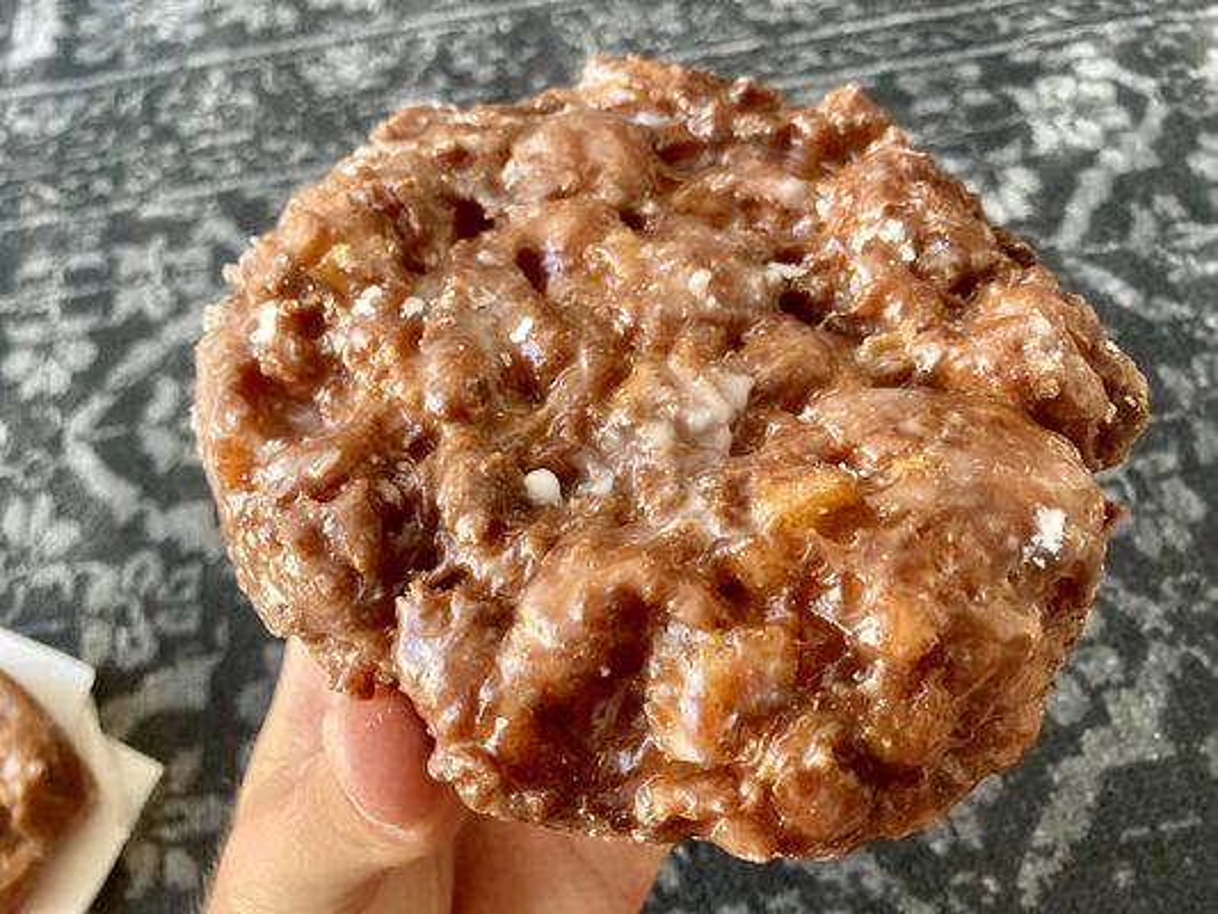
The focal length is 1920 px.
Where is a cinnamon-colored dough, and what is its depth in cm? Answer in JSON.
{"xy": [670, 458], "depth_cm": 25.6}
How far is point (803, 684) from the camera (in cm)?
24.1
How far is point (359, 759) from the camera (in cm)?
28.1
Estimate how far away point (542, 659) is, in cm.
24.4
